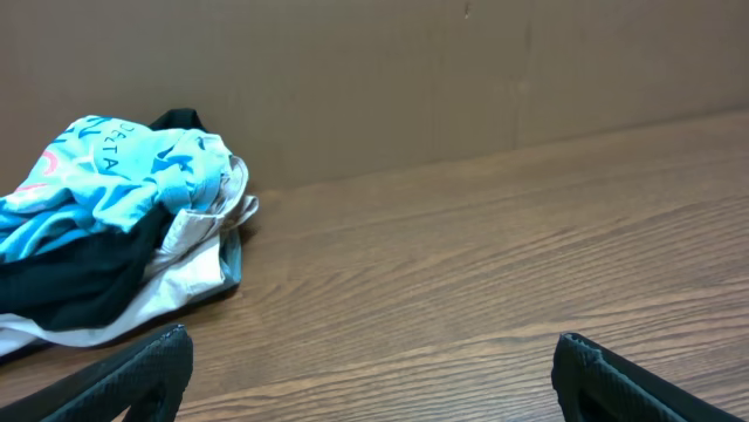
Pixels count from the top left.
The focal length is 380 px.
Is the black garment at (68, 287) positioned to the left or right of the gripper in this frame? For the black garment at (68, 287), it's left.
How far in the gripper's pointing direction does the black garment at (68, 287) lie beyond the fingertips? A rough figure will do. The black garment at (68, 287): 180 millimetres.
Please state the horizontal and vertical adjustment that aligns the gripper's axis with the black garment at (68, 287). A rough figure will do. Move the gripper 254 millimetres left and 120 millimetres down.
